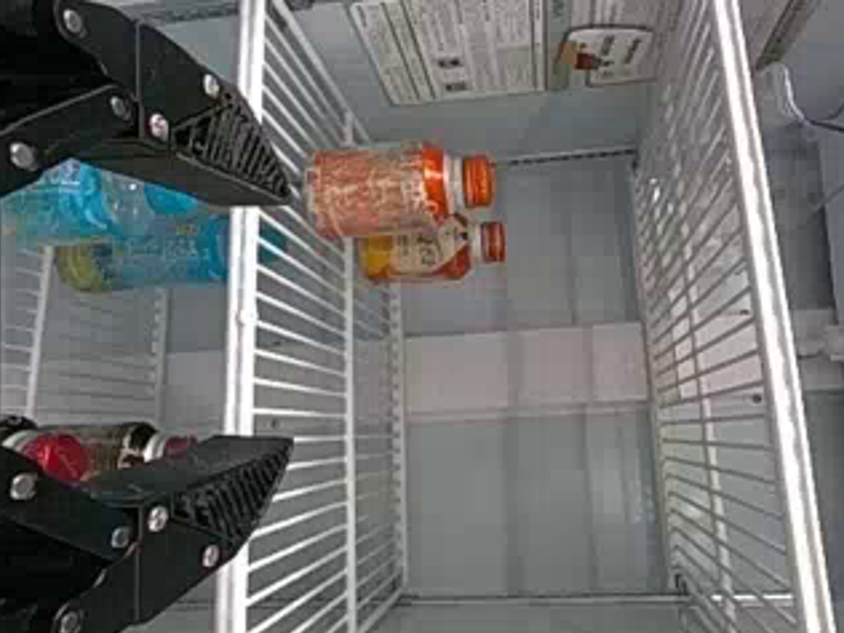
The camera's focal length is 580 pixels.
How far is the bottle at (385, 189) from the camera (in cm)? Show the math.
Physical size ≈ 13.0 cm
Edge pixels: (307, 196), (493, 180)
Apparent size = √((493 - 307)² + (196 - 180)²) = 187 px
Depth = focal length × physical size / apparent size = 580 × 13.0 / 187 = 40.3 cm
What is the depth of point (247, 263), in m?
0.325
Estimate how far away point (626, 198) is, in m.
0.676
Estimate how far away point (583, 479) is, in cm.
62.6
